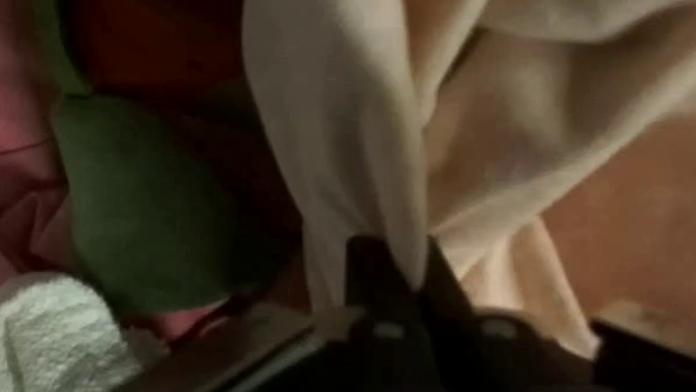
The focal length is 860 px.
Is the surface at column 393, row 226 less than 20 cm from the camera? (yes/no)
=> yes
Can you tell me whether the surface at column 340, row 318 or the surface at column 571, row 158 is closer to the camera? Reply in plain English.
=> Of the surface at column 340, row 318 and the surface at column 571, row 158, the shallower in depth is the surface at column 340, row 318.
Estimate, in the real 3D scene, the distance from the surface at column 92, row 230 to the surface at column 340, row 318. Reply in plain English.
=> The surface at column 340, row 318 lies at a distance from the surface at column 92, row 230 of about 12.2 cm.
In this image, which is closer: the surface at column 343, row 54 or the surface at column 92, row 230? Reply in plain English.
=> Between the surface at column 343, row 54 and the surface at column 92, row 230, the one more in the foreground is the surface at column 343, row 54.
